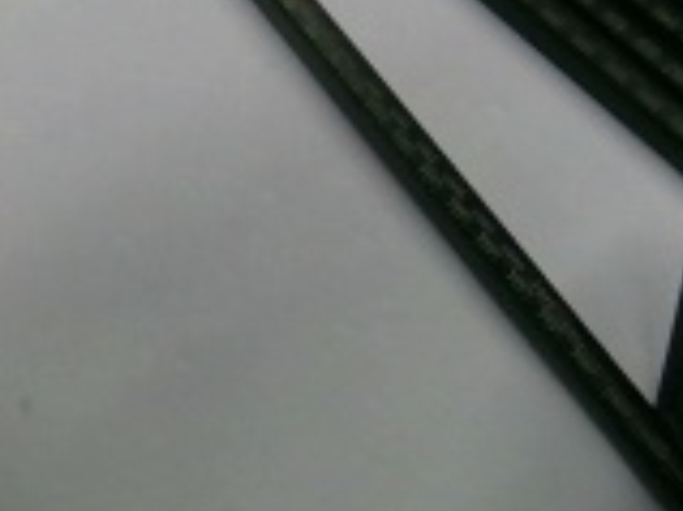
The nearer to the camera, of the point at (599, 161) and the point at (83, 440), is the point at (83, 440).
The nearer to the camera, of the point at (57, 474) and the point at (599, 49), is the point at (57, 474).
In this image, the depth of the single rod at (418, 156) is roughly 11.5 centimetres.
